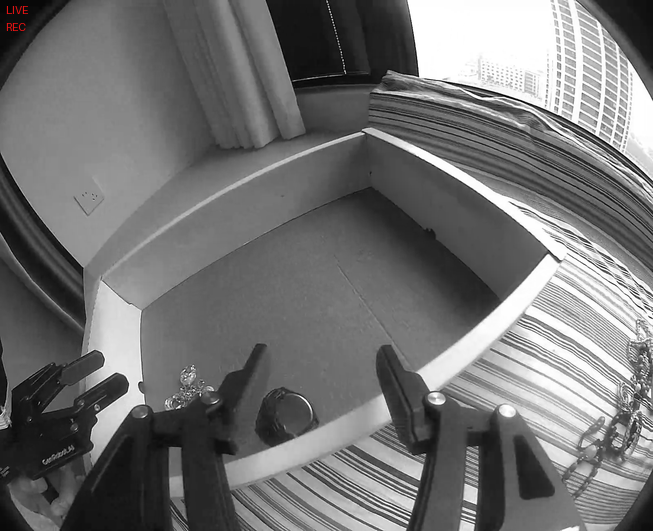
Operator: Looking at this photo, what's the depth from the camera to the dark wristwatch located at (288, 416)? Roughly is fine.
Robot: About 20cm.
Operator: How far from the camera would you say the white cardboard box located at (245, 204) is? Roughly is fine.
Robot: About 32cm.
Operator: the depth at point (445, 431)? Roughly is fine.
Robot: About 6cm.
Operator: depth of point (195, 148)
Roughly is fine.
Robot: About 72cm.
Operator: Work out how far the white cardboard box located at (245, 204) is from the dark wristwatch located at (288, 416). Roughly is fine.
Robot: About 26cm.
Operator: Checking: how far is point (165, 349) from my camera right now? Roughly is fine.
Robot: About 28cm.
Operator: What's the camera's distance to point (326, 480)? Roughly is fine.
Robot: About 17cm.
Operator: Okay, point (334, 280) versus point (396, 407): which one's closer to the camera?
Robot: Point (396, 407).
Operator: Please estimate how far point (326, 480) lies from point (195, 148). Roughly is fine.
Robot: About 96cm.
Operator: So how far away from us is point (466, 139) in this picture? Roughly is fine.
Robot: About 36cm.
